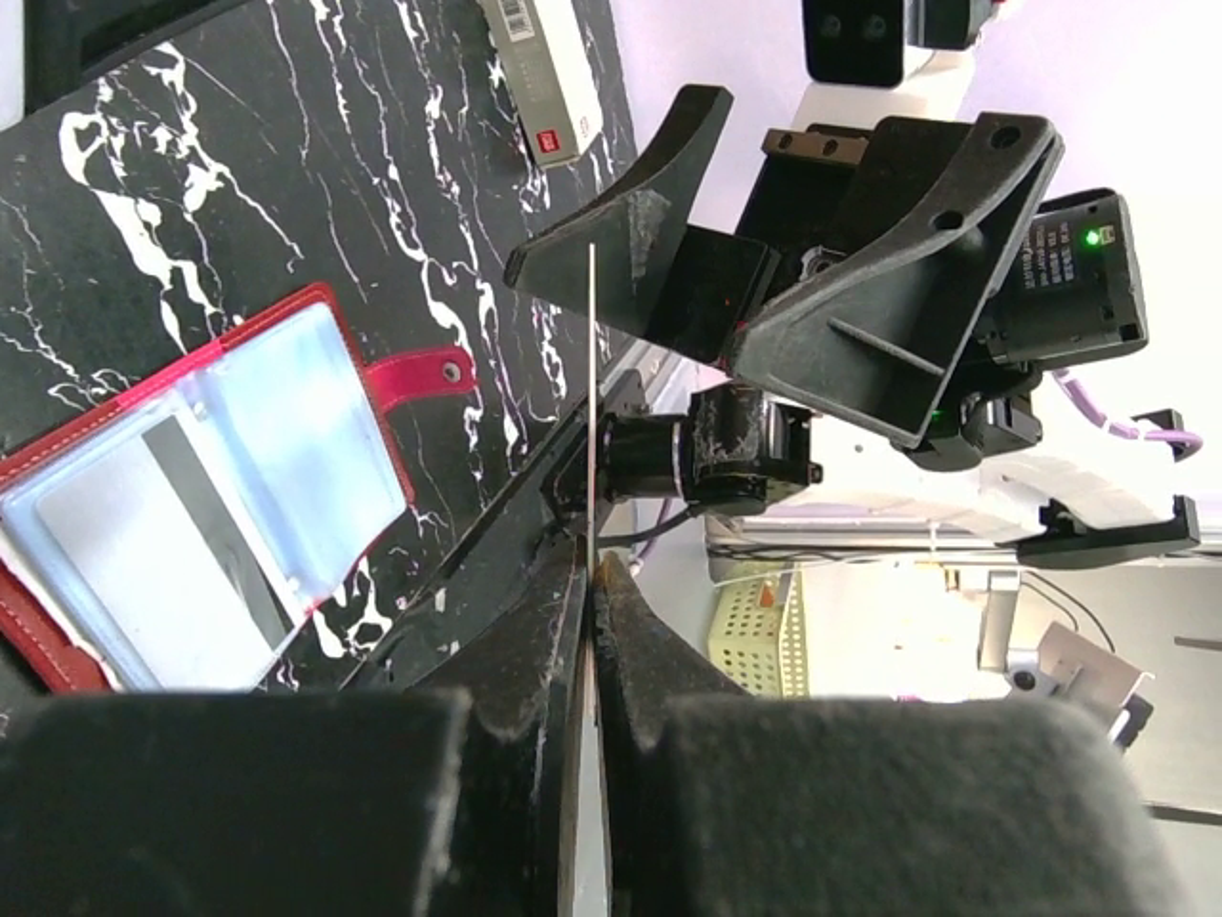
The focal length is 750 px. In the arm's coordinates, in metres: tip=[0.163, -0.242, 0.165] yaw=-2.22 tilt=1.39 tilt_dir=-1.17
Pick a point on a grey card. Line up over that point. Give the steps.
Grey card: at (144, 526)
Where the gripper would land: (96, 559)
Error right in the image: about 0.013 m
Error up in the image: about 0.010 m
Image right, in the arm's axes = (cos(yaw), sin(yaw)) = (cos(-2.22), sin(-2.22)) = (-0.605, -0.797)
Image up, in the arm's axes = (-sin(yaw), cos(yaw)) = (0.797, -0.605)
Move = error right * image right + error up * image up = 0.013 * (-0.605, -0.797) + 0.010 * (0.797, -0.605) = (0.000, -0.016) m
Target = tip + move = (0.163, -0.242) + (0.000, -0.016) = (0.163, -0.258) m
Length of the move = sqrt(0.000^2 + (-0.016)^2) = 0.016 m
Already lined up (within 0.02 m)? 0.016 < 0.02, so yes
